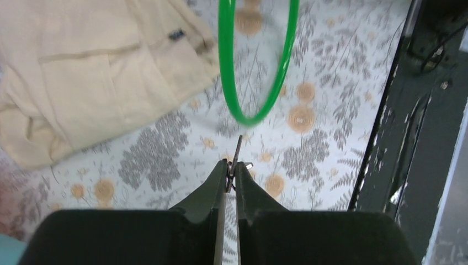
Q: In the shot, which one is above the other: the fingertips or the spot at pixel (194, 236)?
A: In the shot, the fingertips are above the spot at pixel (194, 236).
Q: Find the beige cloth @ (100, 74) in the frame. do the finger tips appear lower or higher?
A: The finger tips are lower in the frame.
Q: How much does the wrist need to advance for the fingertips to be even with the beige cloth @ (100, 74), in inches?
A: About 6.3 inches along the axis.
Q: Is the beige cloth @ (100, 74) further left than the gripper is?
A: yes
